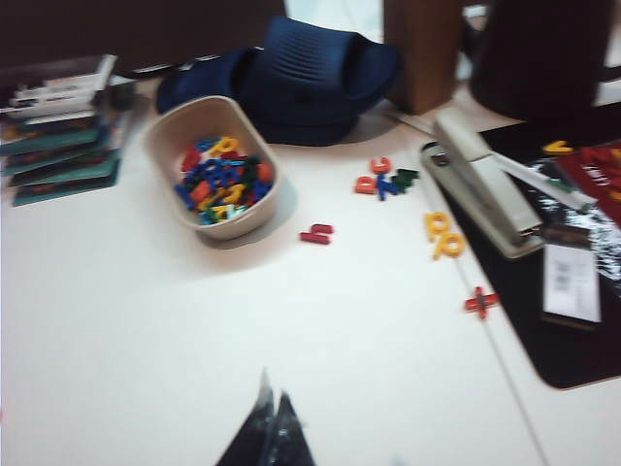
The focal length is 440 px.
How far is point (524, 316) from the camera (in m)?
0.36
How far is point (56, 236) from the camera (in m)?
0.49
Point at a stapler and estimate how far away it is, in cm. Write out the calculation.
Position in the image: (460, 160)
Edges: (434, 128), (535, 251)
Apparent size = √((535 − 434)² + (251 − 128)²) = 159 px
Physical size ≈ 15.1 cm
Distance = focal length × physical size / apparent size = 440 × 15.1 / 159 = 41.8 cm
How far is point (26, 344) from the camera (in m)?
0.41
